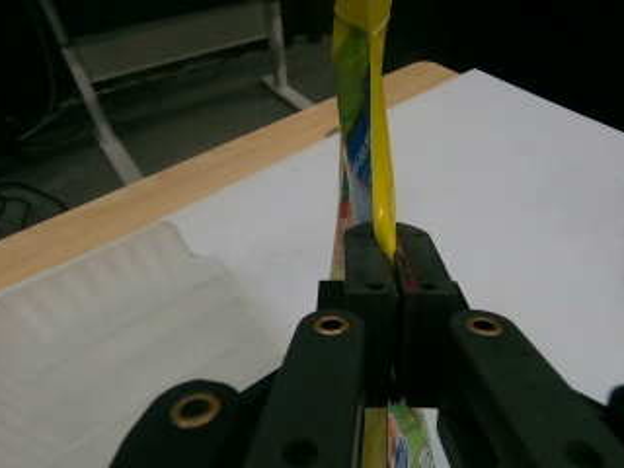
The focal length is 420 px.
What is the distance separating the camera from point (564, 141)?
1.568 feet

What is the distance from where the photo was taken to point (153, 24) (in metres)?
1.50

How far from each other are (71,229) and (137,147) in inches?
55.11

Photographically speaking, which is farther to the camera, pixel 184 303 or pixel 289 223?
pixel 289 223

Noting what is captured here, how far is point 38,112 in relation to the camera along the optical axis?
5.796 ft

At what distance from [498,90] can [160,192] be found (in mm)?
454

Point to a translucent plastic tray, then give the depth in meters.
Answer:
[104, 330], 0.296 meters

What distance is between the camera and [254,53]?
2.27m

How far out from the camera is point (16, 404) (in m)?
0.25

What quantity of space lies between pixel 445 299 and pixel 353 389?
0.097ft

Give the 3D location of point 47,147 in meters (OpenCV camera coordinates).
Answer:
(-1.059, -0.349, 1.771)

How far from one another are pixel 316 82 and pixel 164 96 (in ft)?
2.34

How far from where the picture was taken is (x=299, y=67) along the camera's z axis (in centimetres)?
219.4

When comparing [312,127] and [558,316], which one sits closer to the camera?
[558,316]

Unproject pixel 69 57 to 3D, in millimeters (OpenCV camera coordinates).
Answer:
(-780, -569, 1414)

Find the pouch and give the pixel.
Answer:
(367,125)

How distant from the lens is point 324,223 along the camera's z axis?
404 mm

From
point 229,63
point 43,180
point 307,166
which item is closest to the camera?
point 307,166

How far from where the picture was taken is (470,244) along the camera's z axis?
1.238 ft
